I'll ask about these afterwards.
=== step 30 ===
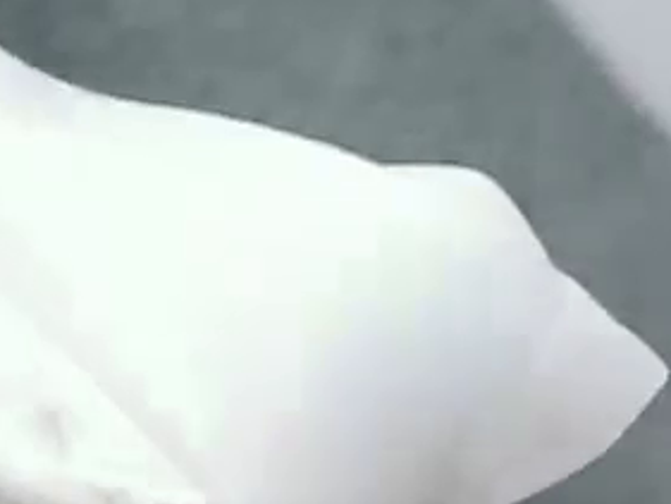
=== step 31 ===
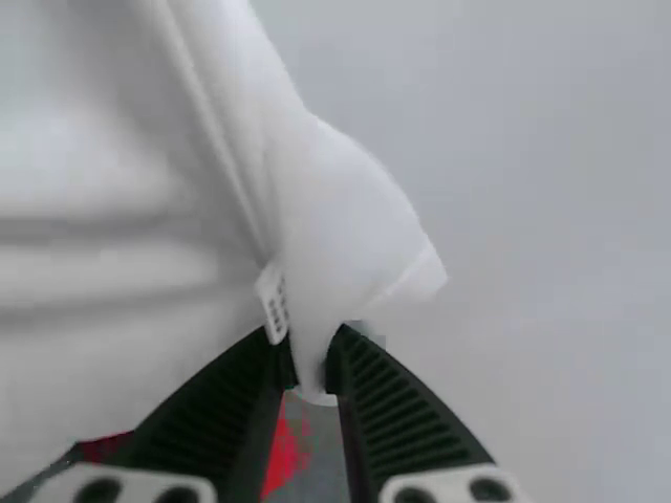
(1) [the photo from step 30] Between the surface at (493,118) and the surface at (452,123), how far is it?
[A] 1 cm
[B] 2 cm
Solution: B
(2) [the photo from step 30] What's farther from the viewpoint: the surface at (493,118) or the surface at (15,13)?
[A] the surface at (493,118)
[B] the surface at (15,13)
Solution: A
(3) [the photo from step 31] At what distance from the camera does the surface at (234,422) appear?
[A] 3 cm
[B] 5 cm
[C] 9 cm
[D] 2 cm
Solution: C
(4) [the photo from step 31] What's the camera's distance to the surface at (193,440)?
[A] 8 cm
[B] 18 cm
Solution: A
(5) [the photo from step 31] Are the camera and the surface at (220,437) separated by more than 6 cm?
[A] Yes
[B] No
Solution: A
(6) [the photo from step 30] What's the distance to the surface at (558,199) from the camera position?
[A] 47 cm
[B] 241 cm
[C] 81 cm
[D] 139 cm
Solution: A
